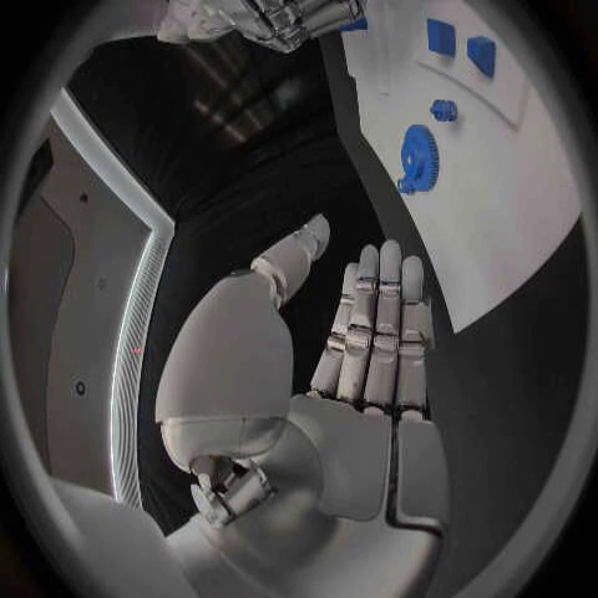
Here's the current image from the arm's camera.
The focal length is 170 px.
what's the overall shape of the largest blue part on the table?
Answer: It's round and disc-like, with teeth around the rim.
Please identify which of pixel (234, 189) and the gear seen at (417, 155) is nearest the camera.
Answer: The gear seen at (417, 155)
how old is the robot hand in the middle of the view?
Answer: Can't tell the hand's age from this photo.
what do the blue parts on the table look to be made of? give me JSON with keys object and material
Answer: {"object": "blue parts", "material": "plastic"}
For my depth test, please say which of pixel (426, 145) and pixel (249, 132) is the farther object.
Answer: Pixel (249, 132)
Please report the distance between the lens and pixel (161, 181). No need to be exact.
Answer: 107cm
